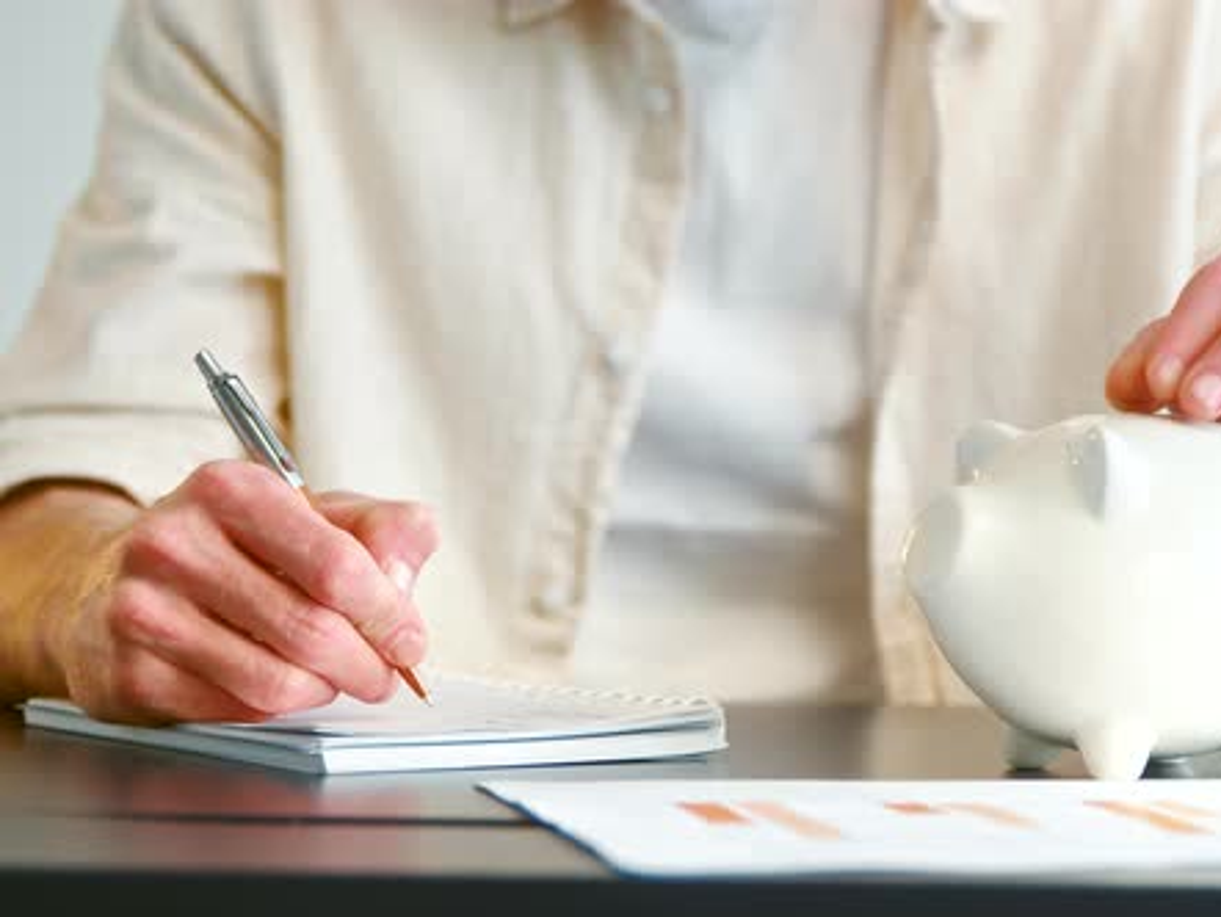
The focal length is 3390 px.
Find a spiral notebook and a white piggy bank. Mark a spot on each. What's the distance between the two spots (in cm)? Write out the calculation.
Spiral notebook: pixel (437, 730), depth ≈ 102.6 cm
White piggy bank: pixel (1133, 586), depth ≈ 99.0 cm
Offset in the image plane ≈ 21.2 cm
Depth offset = 102.6 − 99.0 = 3.6 cm
Total distance = √(offset in the image plane² + depth offset²) = √(21.2² + 3.6²) = 21.5 cm
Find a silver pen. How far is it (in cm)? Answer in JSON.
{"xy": [263, 446], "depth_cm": 114.0}
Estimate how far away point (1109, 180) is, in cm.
159.2
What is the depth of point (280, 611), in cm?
105.5
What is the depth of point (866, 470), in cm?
156.6
